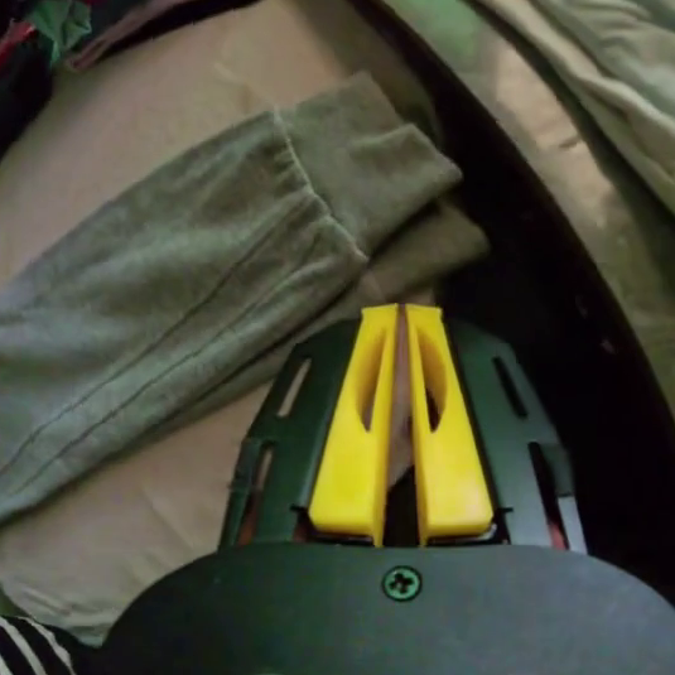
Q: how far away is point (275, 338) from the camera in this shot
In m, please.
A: 0.324 m.
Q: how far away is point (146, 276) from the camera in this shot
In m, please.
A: 0.348 m.
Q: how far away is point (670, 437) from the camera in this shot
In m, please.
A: 0.200 m.
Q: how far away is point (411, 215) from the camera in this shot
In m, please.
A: 0.299 m.
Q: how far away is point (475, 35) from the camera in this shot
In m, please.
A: 0.261 m.
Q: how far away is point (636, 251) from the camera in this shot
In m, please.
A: 0.208 m.
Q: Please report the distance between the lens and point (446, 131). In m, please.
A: 0.329 m.
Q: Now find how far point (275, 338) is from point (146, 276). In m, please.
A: 0.160 m.
